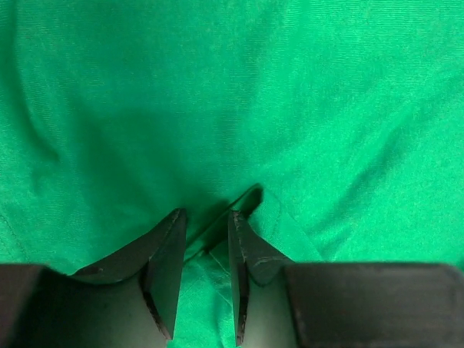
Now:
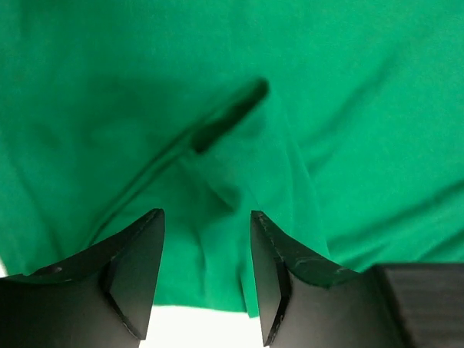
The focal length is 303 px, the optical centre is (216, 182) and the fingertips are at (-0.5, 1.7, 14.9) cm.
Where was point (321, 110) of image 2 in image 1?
[325, 199]
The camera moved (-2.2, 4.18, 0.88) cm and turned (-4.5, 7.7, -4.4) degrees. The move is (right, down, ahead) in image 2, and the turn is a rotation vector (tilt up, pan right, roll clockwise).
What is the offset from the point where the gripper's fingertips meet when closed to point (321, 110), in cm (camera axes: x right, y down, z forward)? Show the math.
In image 1: (325, 199)
Lens distortion: small
Without the rotation = (325, 199) rotated by (4.5, -7.7, 4.4) degrees = (280, 181)
Parallax in y = 181 - 110 = 71 px
Pixels from centre = 181 - 182 = -1 px
Depth = (focal length * move down - pixels from centre * move ahead) / parallax = (303 * 4.18 - (-1) * 0.88) / 71 = (1266.54 - (-0.88)) / 71 = 1267.42 / 71 = 17.9 cm
Right of the camera = (x - centre x) * depth / focal length = (321 - 216) * 17.9 / 303 = 6.2 cm
Down from the camera = (y - centre y) * depth / focal length = (110 - 182) * 17.9 / 303 = -4.3 cm
From the fingertips = (right, down, depth) - fingertips = (6.2, -4.3, 17.9) - (-0.5, 1.7, 14.9) = (6.7, -6.0, 3.0) cm
Would closing now pinch that exact spot? no
